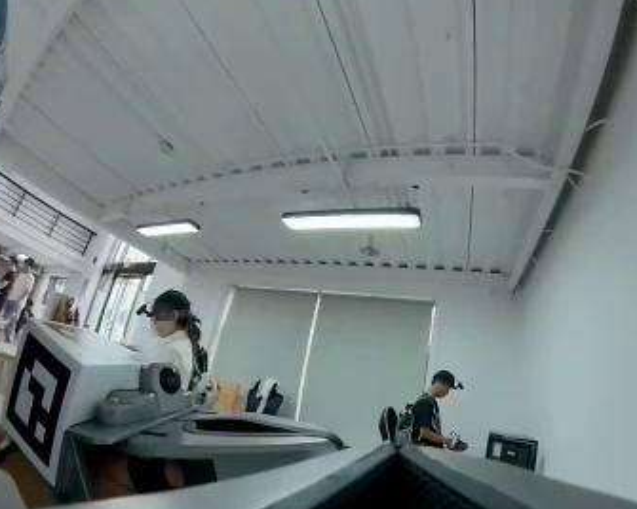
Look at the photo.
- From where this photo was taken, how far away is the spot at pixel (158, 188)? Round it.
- 3.3 m.
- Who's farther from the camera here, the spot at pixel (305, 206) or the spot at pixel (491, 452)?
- The spot at pixel (305, 206).
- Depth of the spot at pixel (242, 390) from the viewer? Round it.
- 4.1 m.
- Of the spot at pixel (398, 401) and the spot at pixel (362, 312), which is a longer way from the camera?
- The spot at pixel (362, 312).
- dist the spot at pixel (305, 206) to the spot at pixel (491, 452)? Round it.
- 2.7 m.
